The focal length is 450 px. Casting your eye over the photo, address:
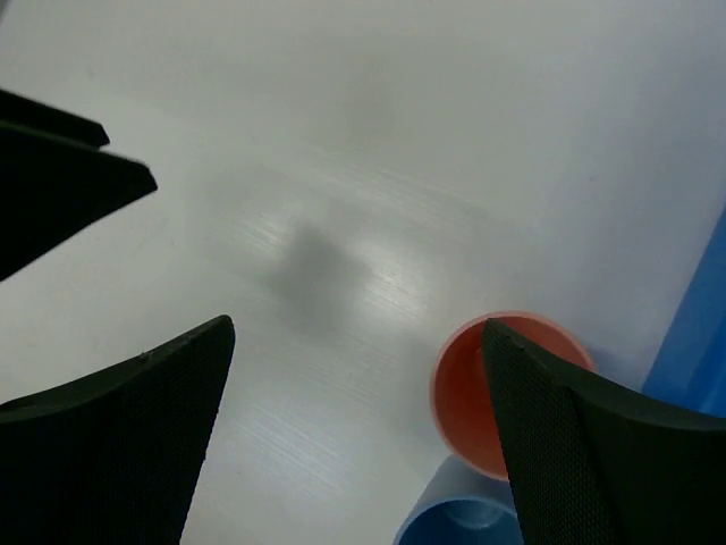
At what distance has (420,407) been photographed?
35.9cm

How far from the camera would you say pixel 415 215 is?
1.226 ft

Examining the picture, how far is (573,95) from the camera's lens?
0.36 m

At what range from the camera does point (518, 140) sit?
0.36 m

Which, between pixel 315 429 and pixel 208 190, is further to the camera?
pixel 208 190

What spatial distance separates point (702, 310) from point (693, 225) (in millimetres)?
77

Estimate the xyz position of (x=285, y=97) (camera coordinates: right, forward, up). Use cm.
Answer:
(-8.1, 40.8, 15.8)

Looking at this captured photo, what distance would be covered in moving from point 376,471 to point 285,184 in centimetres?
25.8

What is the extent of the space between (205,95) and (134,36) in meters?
0.11

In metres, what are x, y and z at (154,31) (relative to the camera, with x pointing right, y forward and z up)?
(-0.221, 0.445, 0.241)

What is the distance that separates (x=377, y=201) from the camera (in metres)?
0.38

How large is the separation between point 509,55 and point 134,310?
40.9 cm

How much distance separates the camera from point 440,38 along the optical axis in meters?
0.38

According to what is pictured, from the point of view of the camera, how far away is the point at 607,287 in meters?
0.34

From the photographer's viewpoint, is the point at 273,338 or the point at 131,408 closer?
the point at 131,408

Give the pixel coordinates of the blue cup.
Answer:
(454, 521)

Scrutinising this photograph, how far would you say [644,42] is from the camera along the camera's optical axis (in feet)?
1.14

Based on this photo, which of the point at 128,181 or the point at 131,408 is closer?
the point at 131,408

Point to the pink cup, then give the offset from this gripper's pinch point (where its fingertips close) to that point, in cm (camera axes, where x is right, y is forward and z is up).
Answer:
(464, 387), offset (6.0, 11.2, -5.1)
